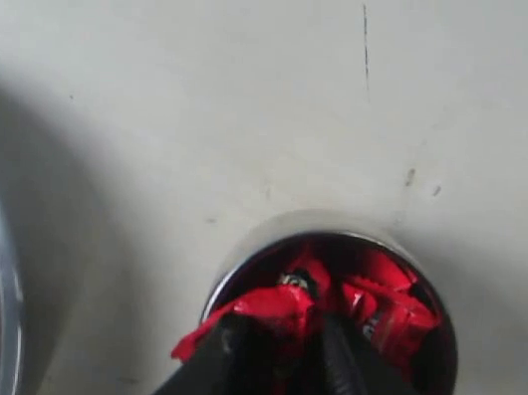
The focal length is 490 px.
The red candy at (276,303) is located 0.012 metres from the end effector's fingertips.
